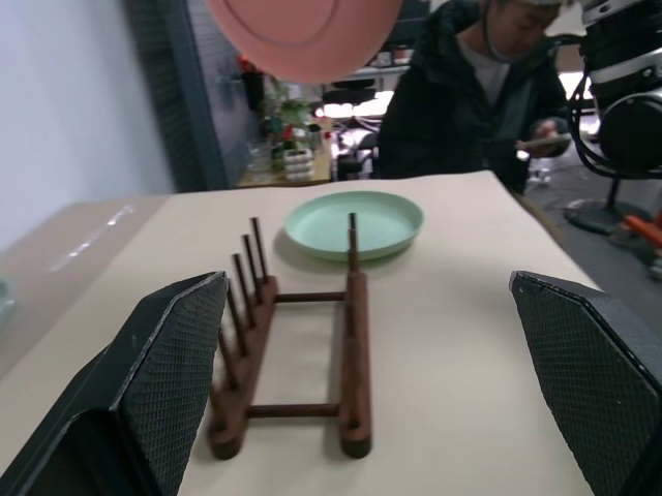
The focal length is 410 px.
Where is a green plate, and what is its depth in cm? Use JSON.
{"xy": [389, 221], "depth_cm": 59.0}
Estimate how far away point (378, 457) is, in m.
0.274
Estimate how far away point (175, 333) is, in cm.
7.4
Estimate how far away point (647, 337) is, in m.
0.066
